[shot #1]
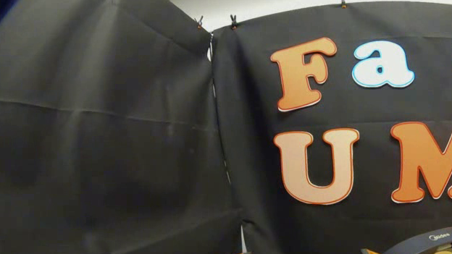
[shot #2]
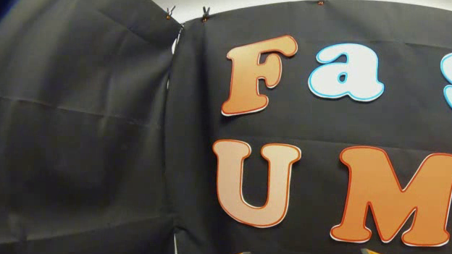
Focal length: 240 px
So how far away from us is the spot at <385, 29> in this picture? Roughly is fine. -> 59cm
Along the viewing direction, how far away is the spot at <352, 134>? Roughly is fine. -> 57cm
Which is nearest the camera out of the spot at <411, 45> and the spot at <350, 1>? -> the spot at <411, 45>
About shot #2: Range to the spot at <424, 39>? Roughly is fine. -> 51cm
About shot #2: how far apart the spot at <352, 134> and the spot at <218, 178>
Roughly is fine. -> 48cm
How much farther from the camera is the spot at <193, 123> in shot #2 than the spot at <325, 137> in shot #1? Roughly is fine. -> 15cm
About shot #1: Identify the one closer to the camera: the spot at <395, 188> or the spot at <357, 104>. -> the spot at <395, 188>
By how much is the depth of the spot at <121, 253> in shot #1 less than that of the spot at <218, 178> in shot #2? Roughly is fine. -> 35cm
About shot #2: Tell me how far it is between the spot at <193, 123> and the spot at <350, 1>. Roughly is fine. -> 83cm
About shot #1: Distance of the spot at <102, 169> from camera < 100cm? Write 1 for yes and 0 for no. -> 1
